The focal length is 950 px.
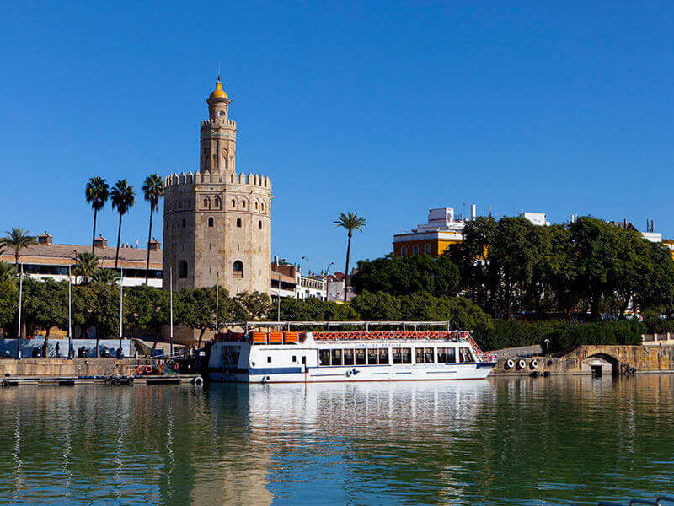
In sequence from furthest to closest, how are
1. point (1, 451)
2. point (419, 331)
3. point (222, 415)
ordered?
point (419, 331)
point (222, 415)
point (1, 451)

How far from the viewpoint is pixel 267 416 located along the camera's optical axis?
44940 millimetres

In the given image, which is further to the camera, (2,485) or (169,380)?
(169,380)

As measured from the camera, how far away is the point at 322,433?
38.3 m

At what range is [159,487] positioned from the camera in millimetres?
27176

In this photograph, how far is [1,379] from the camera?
61.5 meters

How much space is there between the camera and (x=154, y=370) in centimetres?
6689

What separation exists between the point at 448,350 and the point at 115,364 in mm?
24098

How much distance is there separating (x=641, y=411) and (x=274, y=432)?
19.8 metres

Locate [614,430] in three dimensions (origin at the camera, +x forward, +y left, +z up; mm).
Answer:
(39583, -11541, -7374)

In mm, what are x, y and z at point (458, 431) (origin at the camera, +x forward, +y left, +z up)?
(39058, -4993, -7310)

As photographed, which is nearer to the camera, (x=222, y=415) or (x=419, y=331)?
(x=222, y=415)

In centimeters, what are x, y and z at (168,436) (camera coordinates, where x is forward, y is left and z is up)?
(3741, 663, -720)

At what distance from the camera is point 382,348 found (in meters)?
68.4

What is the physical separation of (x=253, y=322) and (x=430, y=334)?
523 inches

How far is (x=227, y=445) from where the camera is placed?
115 feet

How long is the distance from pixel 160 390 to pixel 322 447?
2689cm

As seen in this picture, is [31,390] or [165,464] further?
[31,390]

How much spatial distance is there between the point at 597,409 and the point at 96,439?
25541mm

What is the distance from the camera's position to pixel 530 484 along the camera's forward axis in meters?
27.8

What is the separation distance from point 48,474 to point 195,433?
9.75 meters

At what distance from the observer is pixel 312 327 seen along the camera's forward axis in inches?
3098

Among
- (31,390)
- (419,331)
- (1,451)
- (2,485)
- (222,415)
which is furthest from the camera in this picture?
(419,331)
